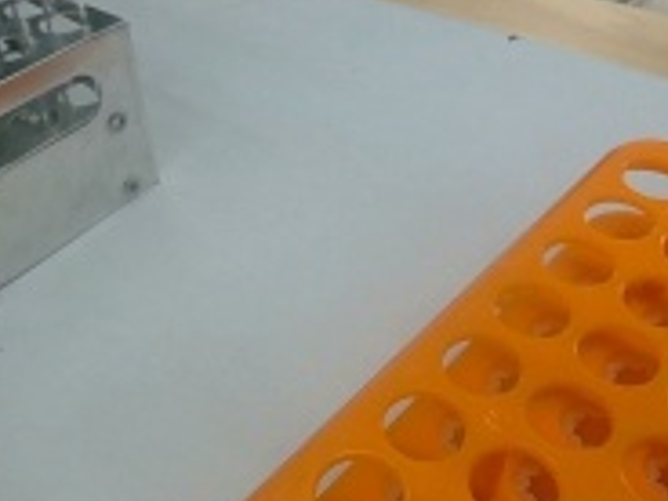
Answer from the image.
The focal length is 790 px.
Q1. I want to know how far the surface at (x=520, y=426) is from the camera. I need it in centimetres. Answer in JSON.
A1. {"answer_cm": 17.6}

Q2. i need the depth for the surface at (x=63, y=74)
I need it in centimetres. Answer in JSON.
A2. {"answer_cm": 26.9}

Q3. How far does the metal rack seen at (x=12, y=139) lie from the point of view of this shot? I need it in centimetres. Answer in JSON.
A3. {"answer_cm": 27.0}

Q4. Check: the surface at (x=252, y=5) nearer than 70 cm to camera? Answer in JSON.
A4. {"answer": true}

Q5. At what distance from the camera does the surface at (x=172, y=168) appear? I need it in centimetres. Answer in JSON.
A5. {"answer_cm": 33.5}

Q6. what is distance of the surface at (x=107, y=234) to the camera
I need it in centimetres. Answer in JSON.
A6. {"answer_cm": 30.4}

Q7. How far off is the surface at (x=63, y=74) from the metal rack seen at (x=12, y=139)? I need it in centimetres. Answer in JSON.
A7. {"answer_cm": 2.9}

